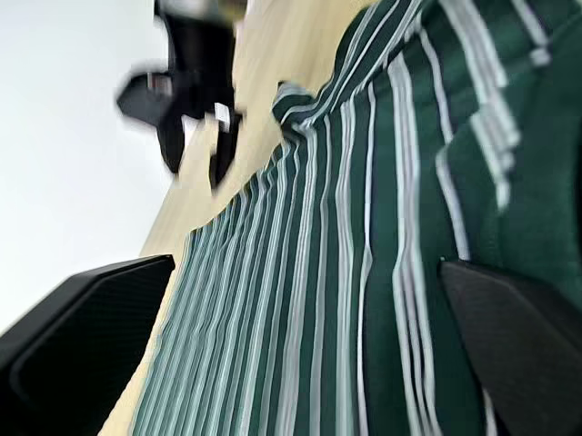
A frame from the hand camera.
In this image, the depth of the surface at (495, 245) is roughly 3.7 inches.
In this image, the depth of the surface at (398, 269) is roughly 4.8 inches.
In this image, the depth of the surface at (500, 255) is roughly 3.6 inches.
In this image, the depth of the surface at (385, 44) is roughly 7.6 inches.
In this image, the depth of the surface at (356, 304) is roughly 5.2 inches.
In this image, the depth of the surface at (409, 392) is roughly 3.9 inches.
